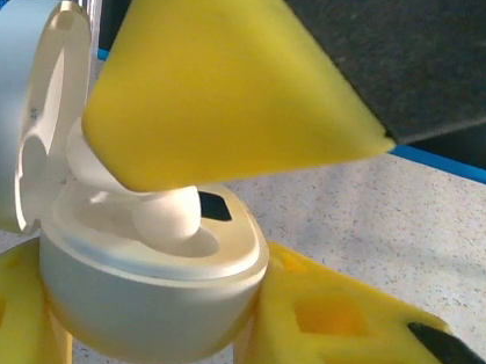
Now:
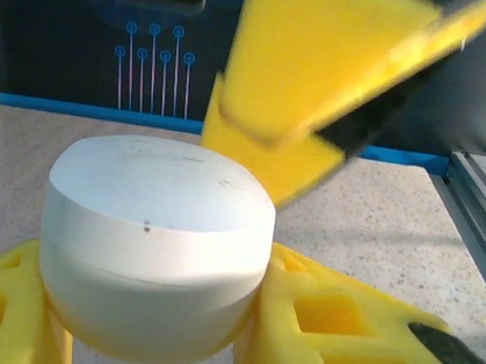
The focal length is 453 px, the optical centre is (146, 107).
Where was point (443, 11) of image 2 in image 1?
moved
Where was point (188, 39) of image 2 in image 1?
hidden
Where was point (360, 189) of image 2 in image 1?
[478, 216]
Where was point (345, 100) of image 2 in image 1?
moved
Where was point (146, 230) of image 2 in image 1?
moved
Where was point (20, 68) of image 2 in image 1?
hidden
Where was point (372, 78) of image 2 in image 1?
moved
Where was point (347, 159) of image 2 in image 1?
moved
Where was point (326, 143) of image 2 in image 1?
moved
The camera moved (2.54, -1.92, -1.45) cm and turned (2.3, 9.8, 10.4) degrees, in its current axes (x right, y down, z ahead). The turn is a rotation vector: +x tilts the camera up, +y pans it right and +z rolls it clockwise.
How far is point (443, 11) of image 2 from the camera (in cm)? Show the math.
Match in image 1: it moved, so can't triangulate
Depth by eye ≈ 7.7 cm
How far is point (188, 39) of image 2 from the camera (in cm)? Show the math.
Match in image 1: hidden, so can't triangulate
Depth by eye ≈ 65.9 cm
